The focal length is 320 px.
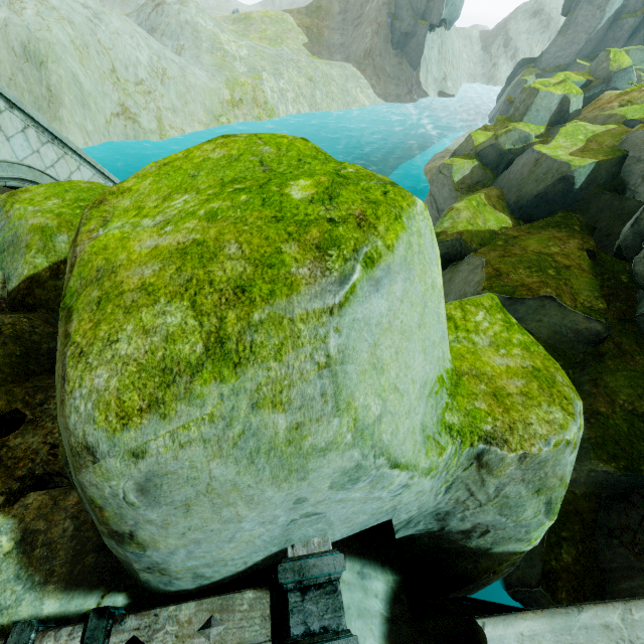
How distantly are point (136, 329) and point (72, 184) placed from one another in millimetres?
5716

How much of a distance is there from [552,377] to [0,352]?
564 centimetres

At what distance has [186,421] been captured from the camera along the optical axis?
1.44 metres

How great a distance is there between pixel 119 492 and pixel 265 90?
41950 millimetres

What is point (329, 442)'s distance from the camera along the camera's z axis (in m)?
1.64

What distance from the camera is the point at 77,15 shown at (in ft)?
77.3

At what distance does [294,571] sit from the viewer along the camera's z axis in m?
2.15

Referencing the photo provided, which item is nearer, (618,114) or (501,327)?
(501,327)

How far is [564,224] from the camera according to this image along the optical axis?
12805 mm

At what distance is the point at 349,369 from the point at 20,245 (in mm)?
5436

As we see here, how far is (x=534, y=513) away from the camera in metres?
2.94

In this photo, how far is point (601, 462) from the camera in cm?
787

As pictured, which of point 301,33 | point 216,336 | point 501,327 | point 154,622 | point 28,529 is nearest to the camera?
point 216,336

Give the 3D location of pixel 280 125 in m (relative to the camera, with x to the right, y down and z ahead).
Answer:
(-4.58, -21.55, 35.28)

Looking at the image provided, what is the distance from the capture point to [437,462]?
2477 mm

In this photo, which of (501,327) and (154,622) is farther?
(501,327)

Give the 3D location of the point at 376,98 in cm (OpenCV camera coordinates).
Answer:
(754, -3077, 4425)

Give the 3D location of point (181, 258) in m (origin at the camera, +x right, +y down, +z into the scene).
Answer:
(-0.74, -0.34, 1.71)

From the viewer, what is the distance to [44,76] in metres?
22.7

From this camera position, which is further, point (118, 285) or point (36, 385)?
point (36, 385)

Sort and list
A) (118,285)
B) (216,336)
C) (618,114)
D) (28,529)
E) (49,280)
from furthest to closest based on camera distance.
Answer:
(618,114) → (49,280) → (28,529) → (118,285) → (216,336)

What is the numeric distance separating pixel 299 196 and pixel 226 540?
2.09 m

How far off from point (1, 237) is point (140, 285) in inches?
198
